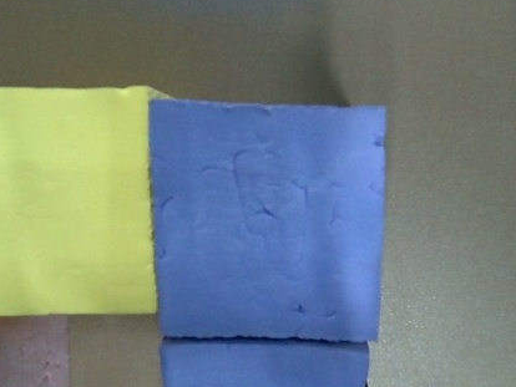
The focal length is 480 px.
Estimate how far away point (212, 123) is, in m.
0.12
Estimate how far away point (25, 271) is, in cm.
12.2
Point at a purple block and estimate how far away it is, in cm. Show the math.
Position in the image: (267, 192)
Endpoints: (262, 336), (268, 106)
Size in the image = √((268 − 262)² + (336 − 106)²) = 230 px
Physical size ≈ 5.9 cm
Distance = focal length × physical size / size in the image = 480 × 5.9 / 230 = 12.3 cm
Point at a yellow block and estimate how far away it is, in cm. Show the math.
Position in the image: (26, 179)
Endpoints: (25, 89), (27, 314)
Size in the image = √((27 − 25)² + (314 − 89)²) = 225 px
Physical size ≈ 5.7 cm
Distance = focal length × physical size / size in the image = 480 × 5.7 / 225 = 12.2 cm
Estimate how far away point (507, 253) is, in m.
0.19
